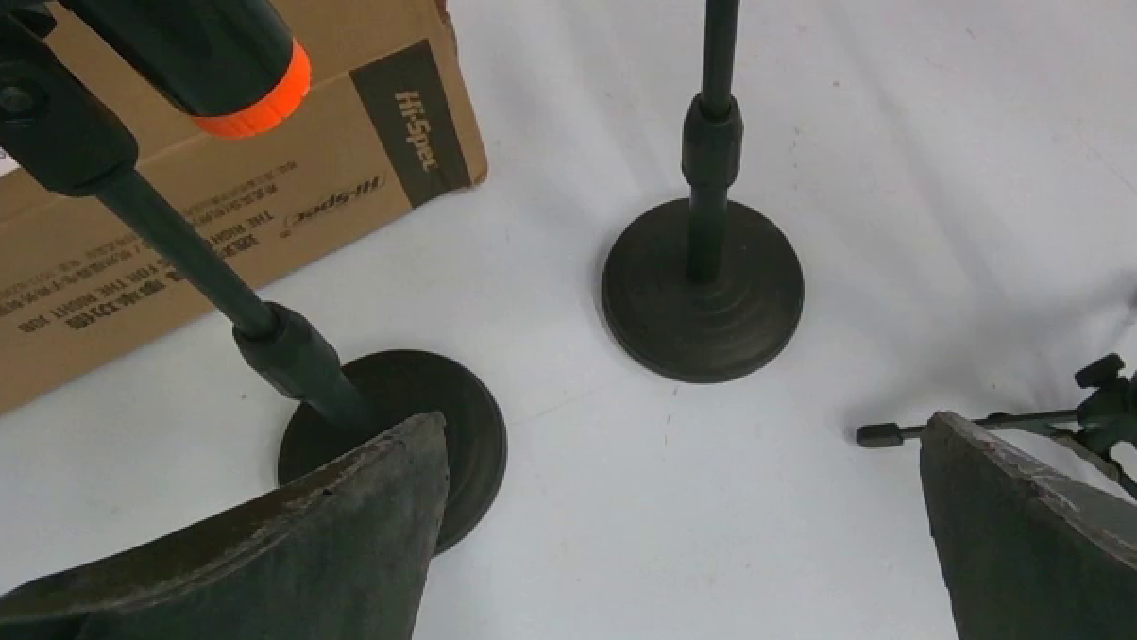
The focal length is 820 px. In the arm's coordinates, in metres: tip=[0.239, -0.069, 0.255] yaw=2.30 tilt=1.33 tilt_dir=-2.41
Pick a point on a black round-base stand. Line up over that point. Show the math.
Black round-base stand: pixel (410, 384)
Where the gripper would land: (687, 613)
Gap right in the picture ≈ -0.138 m
Gap up in the picture ≈ 0.107 m
Picture right, in the arm's axes = (cos(yaw), sin(yaw)) = (cos(2.30), sin(2.30)) = (-0.666, 0.746)
Picture up, in the arm's axes = (-sin(yaw), cos(yaw)) = (-0.746, -0.666)
Move = gap right * picture right + gap up * picture up = -0.138 * (-0.666, 0.746) + 0.107 * (-0.746, -0.666) = (0.012, -0.174) m
Goal = tip + move = (0.239, -0.069) + (0.012, -0.174) = (0.251, -0.243) m
Length of the move = sqrt(0.012^2 + (-0.174)^2) = 0.174 m
Lined up already (within 0.02 m)? 0.174 >= 0.02, so no
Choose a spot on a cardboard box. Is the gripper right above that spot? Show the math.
Cardboard box: pixel (33, 291)
Where the gripper would land: (687, 613)
Gap right in the picture ≈ -0.284 m
Gap up in the picture ≈ 0.121 m
Picture right, in the arm's axes = (cos(yaw), sin(yaw)) = (cos(2.30), sin(2.30)) = (-0.666, 0.746)
Picture up, in the arm's axes = (-sin(yaw), cos(yaw)) = (-0.746, -0.666)
Move = gap right * picture right + gap up * picture up = -0.284 * (-0.666, 0.746) + 0.121 * (-0.746, -0.666) = (0.099, -0.292) m
Goal = tip + move = (0.239, -0.069) + (0.099, -0.292) = (0.338, -0.361) m
Length of the move = sqrt(0.099^2 + (-0.292)^2) = 0.308 m
Lined up (within 0.02 m)? 0.308 >= 0.02, so no
